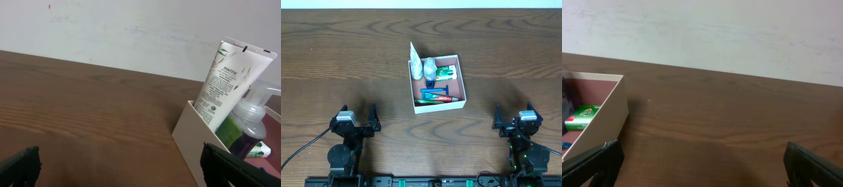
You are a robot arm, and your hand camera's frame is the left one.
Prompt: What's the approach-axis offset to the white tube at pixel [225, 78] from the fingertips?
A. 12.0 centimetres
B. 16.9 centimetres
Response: B. 16.9 centimetres

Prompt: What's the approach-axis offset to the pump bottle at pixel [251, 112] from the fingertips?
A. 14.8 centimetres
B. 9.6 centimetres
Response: A. 14.8 centimetres

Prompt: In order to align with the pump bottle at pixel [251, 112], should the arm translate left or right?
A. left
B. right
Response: B. right

